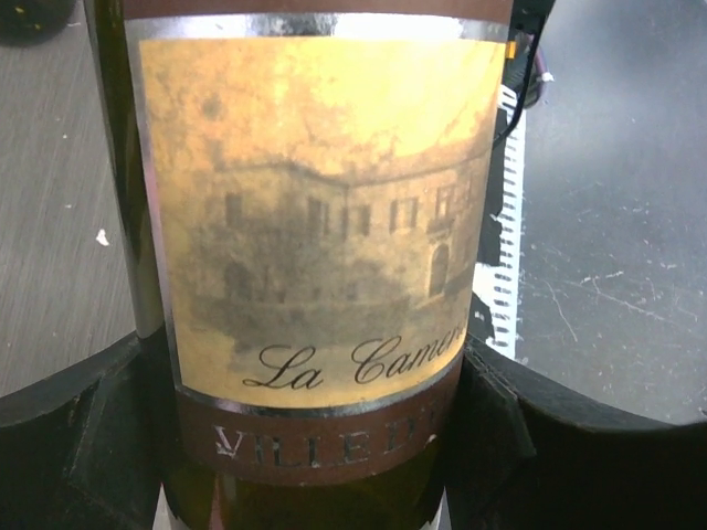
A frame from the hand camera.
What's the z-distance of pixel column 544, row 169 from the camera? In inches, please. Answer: 18
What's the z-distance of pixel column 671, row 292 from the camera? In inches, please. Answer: 20
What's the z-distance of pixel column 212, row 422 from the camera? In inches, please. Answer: 3
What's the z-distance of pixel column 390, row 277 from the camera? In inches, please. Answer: 3
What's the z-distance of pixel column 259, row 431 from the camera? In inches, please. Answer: 3
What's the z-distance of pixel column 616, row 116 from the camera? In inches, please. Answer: 20
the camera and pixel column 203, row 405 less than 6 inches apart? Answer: yes
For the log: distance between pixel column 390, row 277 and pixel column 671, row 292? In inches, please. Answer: 21
